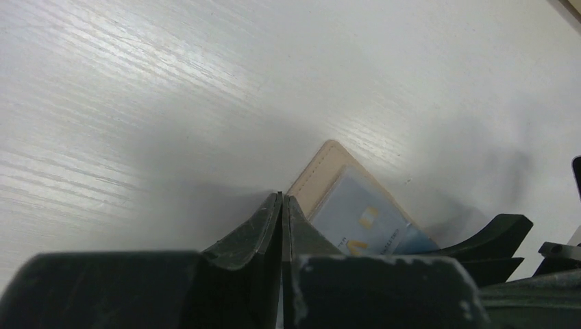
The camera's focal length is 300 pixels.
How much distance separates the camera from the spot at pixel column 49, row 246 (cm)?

Somewhere near 12.0 centimetres.

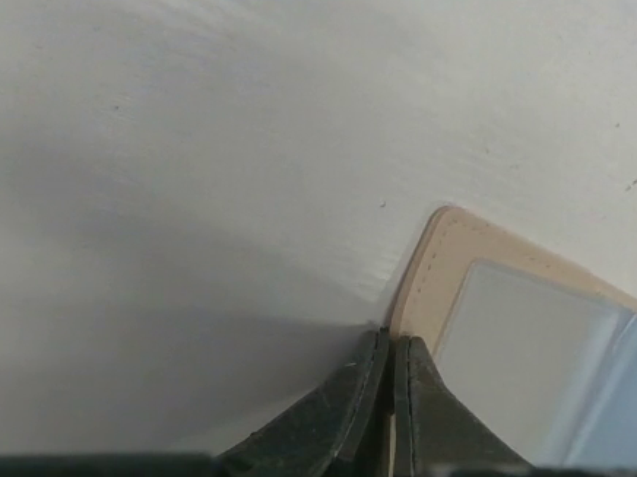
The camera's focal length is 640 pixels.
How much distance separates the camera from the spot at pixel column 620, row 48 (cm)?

Somewhere near 15.4 centimetres.

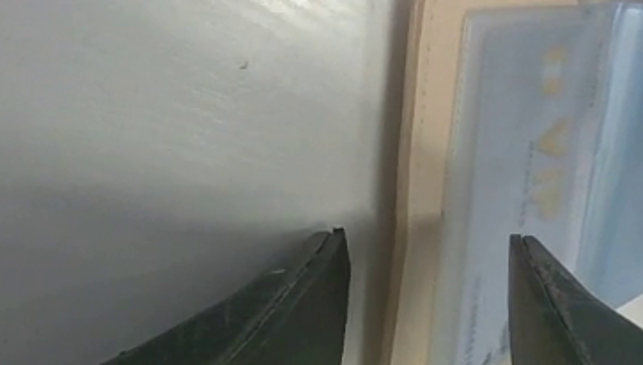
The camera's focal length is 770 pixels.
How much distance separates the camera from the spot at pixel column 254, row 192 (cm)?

Somewhere near 13.9 centimetres.

